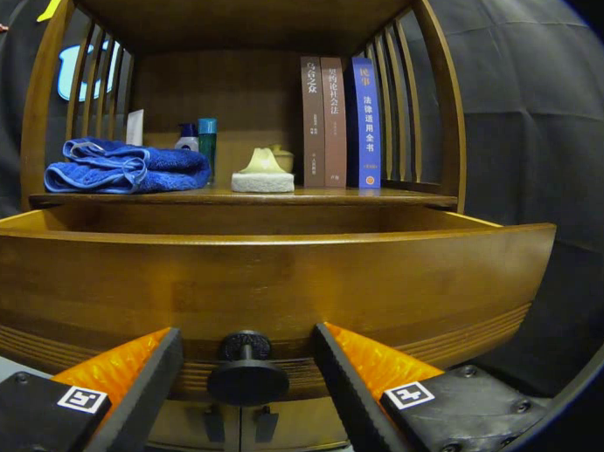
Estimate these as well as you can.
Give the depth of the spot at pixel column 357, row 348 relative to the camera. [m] Maybe 0.117 metres.
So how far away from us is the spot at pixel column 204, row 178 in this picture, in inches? About 15.3 inches from the camera.
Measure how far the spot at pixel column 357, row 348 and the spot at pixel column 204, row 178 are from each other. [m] It comes to 0.348 metres.
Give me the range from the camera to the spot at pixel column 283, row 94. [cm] About 56.9 centimetres.
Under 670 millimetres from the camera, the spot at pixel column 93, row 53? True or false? true
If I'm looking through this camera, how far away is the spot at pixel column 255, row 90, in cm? It's about 55.4 centimetres away.
